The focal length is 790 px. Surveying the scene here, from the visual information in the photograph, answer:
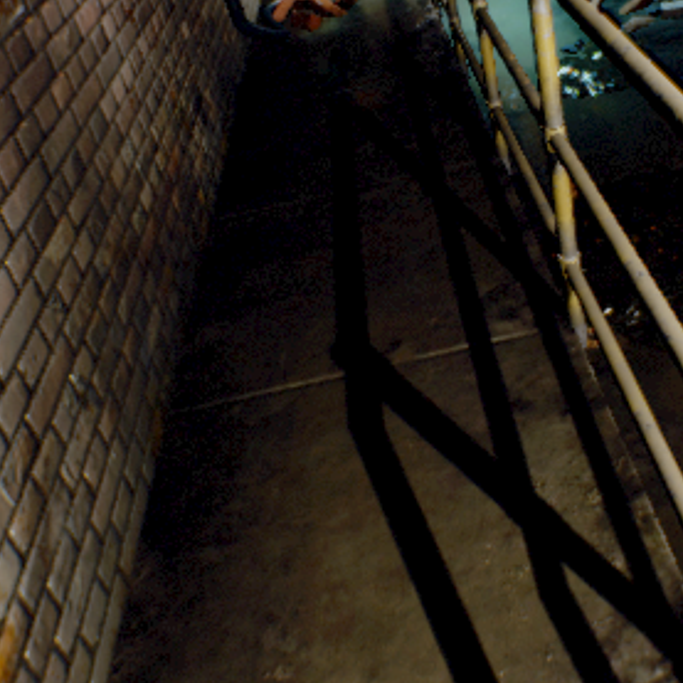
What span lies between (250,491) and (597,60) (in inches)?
214

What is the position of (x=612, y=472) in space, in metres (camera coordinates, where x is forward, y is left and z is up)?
(2.15, -0.75, -0.34)

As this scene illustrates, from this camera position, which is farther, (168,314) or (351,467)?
(168,314)

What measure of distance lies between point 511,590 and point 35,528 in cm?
110

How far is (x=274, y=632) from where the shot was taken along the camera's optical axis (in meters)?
2.10

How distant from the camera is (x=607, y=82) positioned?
5.91 m

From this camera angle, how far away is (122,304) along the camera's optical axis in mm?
2574

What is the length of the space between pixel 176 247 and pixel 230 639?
158 cm

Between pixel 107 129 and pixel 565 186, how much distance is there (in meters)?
1.53

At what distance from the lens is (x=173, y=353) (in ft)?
9.72

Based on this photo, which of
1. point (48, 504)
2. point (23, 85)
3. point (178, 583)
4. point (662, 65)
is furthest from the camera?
point (662, 65)

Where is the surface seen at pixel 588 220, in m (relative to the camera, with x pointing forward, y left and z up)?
(4.46, -1.47, 0.72)

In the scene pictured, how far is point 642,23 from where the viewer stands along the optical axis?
20.9 ft

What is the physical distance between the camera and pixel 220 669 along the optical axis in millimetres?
2074

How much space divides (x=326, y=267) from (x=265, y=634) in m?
1.52

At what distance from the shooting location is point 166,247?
3.07m

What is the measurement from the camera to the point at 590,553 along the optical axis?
78.8 inches

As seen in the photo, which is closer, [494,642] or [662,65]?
[494,642]

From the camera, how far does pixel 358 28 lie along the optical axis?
17.9ft

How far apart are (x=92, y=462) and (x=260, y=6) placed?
5.28 metres

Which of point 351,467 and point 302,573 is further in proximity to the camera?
point 351,467

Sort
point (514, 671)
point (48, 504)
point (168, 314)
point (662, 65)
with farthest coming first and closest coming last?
point (662, 65)
point (168, 314)
point (48, 504)
point (514, 671)

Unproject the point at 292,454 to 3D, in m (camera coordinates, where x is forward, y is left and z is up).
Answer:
(2.52, 0.13, -0.32)
